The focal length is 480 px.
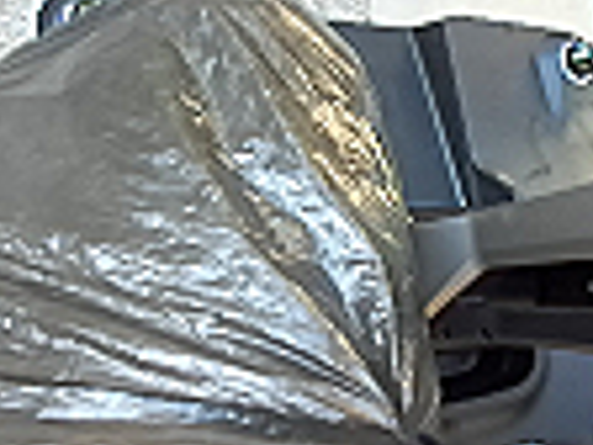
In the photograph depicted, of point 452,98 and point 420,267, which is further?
point 452,98

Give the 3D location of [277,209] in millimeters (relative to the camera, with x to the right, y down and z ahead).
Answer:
(-6, -4, 149)

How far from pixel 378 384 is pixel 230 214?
6.3cm

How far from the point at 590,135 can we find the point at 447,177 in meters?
0.197

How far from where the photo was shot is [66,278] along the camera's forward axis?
13.7 cm

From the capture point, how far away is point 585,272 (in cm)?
25.7

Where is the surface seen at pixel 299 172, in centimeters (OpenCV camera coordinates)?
(0.1, -1.6, 15.6)

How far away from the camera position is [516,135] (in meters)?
0.540

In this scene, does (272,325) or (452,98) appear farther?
(452,98)

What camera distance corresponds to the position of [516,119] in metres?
0.546

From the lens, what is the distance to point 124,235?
14.1cm

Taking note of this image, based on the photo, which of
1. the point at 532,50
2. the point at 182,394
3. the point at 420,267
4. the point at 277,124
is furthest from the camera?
the point at 532,50

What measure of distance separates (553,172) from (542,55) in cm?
15.2

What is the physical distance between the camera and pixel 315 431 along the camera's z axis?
0.378 feet

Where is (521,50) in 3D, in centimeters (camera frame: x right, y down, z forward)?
(27.1, -20.8, 57.4)

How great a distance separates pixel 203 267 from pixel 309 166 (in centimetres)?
4.9

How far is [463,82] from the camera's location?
0.541 meters

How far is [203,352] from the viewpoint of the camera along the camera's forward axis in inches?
4.85

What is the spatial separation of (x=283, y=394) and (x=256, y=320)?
0.065ft

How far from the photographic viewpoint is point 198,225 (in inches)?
5.51

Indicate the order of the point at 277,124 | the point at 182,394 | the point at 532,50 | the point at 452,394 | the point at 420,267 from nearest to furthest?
the point at 182,394 → the point at 277,124 → the point at 420,267 → the point at 452,394 → the point at 532,50

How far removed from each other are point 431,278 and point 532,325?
0.062 m

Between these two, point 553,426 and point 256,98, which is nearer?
point 256,98
